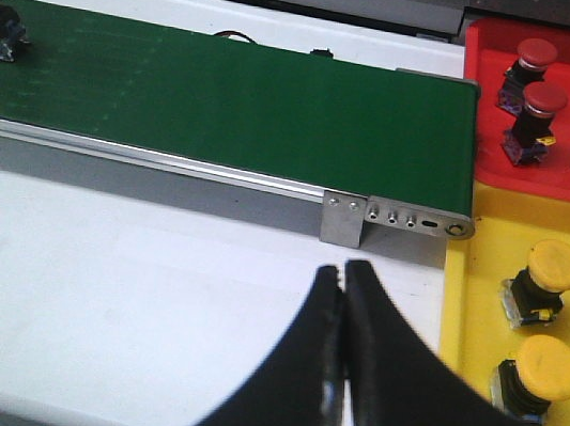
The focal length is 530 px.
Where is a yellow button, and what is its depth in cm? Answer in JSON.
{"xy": [548, 365], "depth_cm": 30.9}
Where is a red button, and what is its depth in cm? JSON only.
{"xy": [545, 97], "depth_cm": 46.1}
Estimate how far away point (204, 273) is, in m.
0.415
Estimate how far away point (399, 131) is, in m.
0.433
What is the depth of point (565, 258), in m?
0.356
